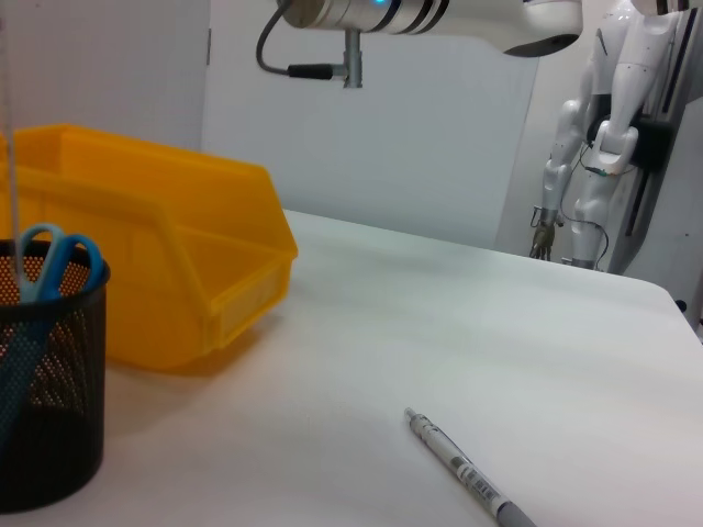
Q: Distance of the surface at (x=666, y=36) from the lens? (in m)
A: ~1.702 m
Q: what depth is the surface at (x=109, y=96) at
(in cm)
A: ~66.0 cm
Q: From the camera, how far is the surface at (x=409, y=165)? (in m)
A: ~0.839 m
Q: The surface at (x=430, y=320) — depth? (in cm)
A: ~59.0 cm
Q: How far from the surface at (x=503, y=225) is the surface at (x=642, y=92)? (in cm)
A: ~87.4 cm
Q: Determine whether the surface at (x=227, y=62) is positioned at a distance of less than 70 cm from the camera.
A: no
